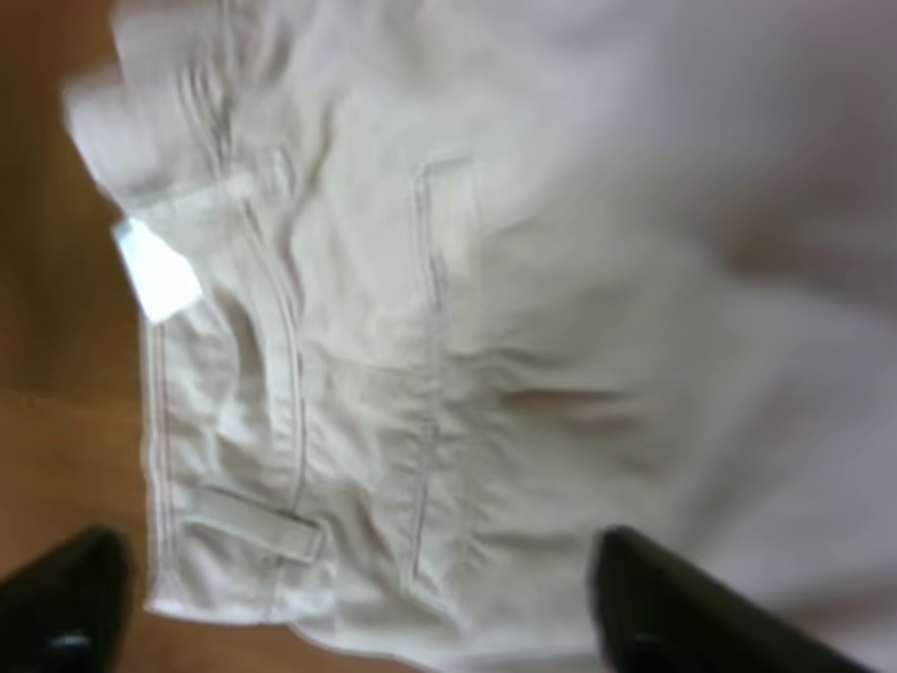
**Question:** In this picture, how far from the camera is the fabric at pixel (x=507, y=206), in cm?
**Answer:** 19.6 cm

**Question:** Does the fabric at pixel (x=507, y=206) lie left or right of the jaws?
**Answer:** right

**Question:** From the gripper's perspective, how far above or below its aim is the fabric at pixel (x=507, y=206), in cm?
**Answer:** up: 2.7 cm

